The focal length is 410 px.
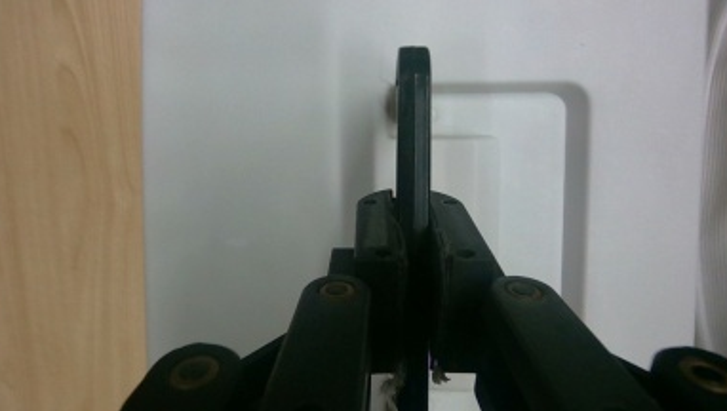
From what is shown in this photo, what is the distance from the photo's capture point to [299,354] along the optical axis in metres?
0.060

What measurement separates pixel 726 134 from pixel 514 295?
281mm

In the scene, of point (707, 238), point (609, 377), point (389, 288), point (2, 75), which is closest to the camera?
point (609, 377)

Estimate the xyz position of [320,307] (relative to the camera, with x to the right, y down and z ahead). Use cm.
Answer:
(-0.7, 1.8, 7.1)

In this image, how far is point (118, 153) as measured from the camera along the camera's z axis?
0.287 metres

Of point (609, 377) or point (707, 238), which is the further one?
point (707, 238)

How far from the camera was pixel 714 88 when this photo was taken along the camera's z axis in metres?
0.261

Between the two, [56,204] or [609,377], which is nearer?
[609,377]

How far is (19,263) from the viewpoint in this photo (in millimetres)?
297

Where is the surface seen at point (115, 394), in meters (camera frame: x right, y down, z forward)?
(-0.182, 0.139, 0.299)

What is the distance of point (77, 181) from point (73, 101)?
0.055m

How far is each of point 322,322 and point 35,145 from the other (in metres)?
0.322

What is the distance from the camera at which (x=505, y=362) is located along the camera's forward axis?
64 mm

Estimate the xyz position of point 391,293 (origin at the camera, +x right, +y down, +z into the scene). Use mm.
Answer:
(5, 17, 81)

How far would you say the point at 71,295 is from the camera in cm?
29.6

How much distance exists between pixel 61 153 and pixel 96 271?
8.6 cm

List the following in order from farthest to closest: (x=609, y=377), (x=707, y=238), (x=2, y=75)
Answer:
1. (x=2, y=75)
2. (x=707, y=238)
3. (x=609, y=377)

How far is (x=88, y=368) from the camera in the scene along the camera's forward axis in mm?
299

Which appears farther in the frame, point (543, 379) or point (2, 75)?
point (2, 75)

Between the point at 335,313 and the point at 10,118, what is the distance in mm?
337

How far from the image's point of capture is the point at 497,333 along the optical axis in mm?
67

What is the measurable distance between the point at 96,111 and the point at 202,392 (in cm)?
29.7

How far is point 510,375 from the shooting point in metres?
0.062
